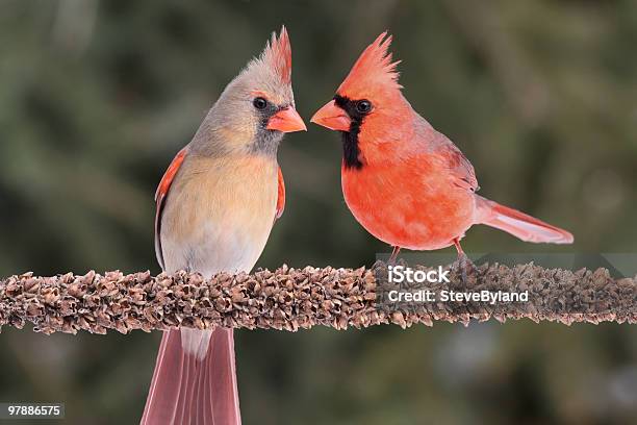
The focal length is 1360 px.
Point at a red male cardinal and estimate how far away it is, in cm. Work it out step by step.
Position in the image: (409, 168)
Endpoints: (336, 91), (553, 243)
Size in the image = sqrt((553 - 336)^2 + (243 - 91)^2) = 265 px
Physical size ≈ 14.5 cm
Depth = focal length * physical size / size in the image = 1360 * 14.5 / 265 = 74.4 cm
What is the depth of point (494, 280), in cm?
71.9
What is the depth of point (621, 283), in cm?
70.2
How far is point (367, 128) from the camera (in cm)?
75.0
